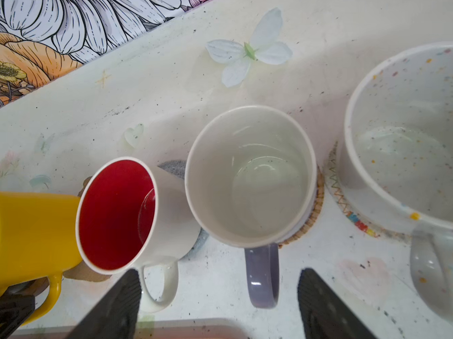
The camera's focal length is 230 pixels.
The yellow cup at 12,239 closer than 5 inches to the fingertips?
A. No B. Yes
A. No
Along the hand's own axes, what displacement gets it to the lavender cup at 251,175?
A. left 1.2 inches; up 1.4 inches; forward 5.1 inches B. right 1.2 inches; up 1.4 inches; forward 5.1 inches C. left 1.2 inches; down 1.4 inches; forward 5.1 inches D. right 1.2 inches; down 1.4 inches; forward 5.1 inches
D. right 1.2 inches; down 1.4 inches; forward 5.1 inches
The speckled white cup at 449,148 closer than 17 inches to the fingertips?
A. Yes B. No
A. Yes
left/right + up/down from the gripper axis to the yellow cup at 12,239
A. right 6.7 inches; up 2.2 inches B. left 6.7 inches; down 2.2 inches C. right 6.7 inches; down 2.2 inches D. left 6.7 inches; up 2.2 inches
B. left 6.7 inches; down 2.2 inches
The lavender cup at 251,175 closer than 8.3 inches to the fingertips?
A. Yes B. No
A. Yes
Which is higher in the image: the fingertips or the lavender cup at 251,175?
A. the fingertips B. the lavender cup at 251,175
B. the lavender cup at 251,175
